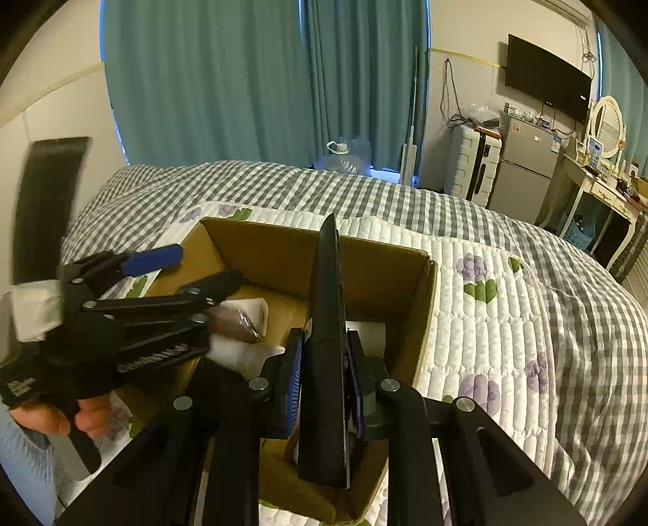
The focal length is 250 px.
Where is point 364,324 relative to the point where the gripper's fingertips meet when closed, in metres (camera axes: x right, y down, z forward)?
(0.037, 0.013, 0.100)

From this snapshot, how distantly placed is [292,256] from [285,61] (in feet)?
5.91

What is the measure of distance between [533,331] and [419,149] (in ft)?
6.39

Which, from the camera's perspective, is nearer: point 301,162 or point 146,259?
point 146,259

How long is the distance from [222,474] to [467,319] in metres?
0.27

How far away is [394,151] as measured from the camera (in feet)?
6.14

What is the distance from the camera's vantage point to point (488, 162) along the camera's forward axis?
1.18m

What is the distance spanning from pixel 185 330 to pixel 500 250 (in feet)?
1.22

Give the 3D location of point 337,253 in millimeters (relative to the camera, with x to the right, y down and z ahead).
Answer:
(8, -11, 148)

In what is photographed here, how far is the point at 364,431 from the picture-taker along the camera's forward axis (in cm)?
6.3

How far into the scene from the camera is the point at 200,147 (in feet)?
3.35

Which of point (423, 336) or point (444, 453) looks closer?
point (444, 453)

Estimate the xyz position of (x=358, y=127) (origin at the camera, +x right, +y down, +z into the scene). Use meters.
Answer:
(0.288, -1.206, 1.826)

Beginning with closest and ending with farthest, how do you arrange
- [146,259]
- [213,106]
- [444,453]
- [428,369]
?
[444,453] < [146,259] < [428,369] < [213,106]

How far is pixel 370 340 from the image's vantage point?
21.7 centimetres

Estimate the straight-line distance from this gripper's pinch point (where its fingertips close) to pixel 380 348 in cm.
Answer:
10.5

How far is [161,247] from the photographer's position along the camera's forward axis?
0.581 feet

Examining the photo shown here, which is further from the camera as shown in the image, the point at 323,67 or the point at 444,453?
the point at 323,67

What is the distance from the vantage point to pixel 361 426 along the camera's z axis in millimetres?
64

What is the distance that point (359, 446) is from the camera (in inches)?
6.70

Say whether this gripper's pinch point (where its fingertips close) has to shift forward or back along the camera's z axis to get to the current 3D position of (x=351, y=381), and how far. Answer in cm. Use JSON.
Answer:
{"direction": "back", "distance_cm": 4.5}

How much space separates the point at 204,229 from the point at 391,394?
0.23 metres

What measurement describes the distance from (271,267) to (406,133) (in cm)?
196.7

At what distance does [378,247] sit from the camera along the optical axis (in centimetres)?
18.5

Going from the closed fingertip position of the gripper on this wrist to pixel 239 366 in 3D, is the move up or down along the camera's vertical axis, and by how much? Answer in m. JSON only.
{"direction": "down", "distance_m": 0.051}

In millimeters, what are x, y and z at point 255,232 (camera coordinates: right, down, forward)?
(-62, -36, 220)

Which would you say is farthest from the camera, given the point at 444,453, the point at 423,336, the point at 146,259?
the point at 146,259
